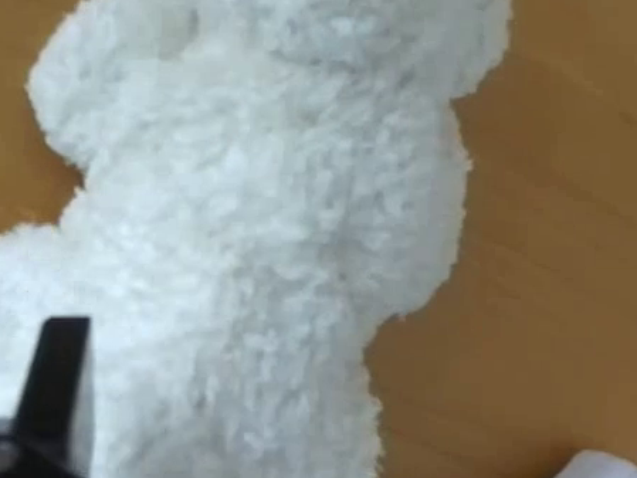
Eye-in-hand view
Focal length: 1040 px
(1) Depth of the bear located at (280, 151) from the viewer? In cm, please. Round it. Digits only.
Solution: 20
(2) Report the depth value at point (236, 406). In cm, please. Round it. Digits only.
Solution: 18
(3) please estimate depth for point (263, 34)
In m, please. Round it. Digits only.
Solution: 0.21
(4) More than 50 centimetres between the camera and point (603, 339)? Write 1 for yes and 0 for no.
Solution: 0
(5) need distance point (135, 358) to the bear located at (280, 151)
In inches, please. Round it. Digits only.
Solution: 2
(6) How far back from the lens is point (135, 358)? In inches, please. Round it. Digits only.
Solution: 7
